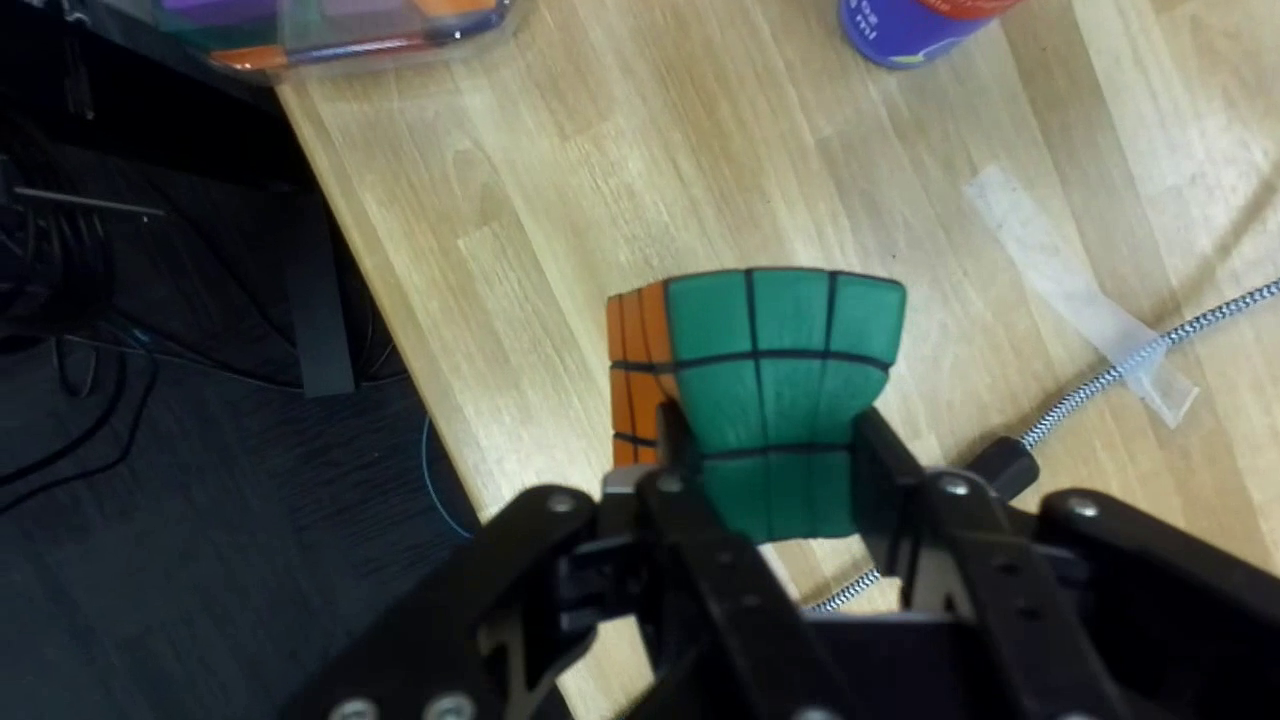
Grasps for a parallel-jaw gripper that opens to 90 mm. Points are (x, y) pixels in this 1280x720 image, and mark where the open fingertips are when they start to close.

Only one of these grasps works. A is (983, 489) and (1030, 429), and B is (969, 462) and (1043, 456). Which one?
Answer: A

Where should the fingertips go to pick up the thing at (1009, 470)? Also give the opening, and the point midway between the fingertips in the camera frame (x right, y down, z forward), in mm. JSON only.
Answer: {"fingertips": [[979, 499], [1036, 418]], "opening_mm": 39, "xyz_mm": [149, 39, 297]}

